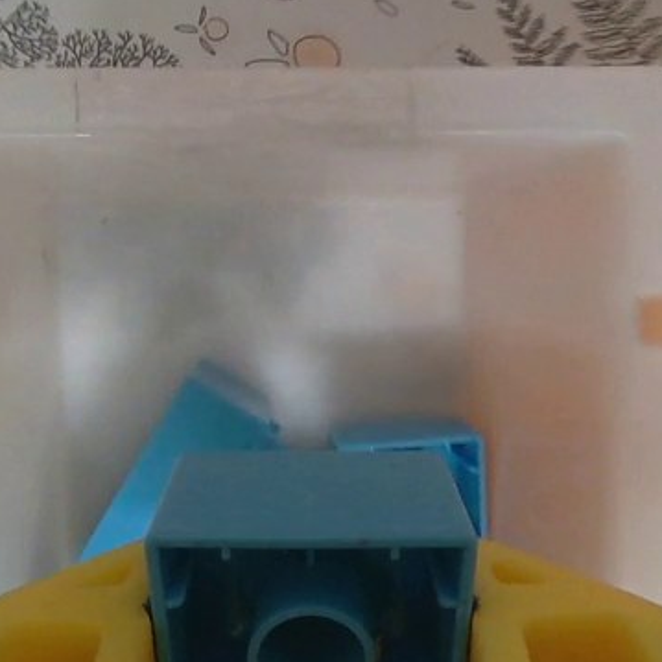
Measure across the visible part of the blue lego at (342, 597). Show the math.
Real size ≈ 3.2 cm
Opposite edges: (150, 597), (474, 597)
Size in the image = 474 − 150 = 324 px
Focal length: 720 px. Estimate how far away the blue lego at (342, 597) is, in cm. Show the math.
Distance from the camera = focal length × real size ÷ size in the image = 720 × 3.2 ÷ 324 = 7.1 cm
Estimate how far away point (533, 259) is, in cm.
13.0
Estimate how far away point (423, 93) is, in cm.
9.6
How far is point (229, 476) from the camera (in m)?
0.082
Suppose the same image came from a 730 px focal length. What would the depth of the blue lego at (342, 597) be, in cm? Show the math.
Distance from the camera = focal length × real size ÷ size in the image = 730 × 3.2 ÷ 324 = 7.2 cm
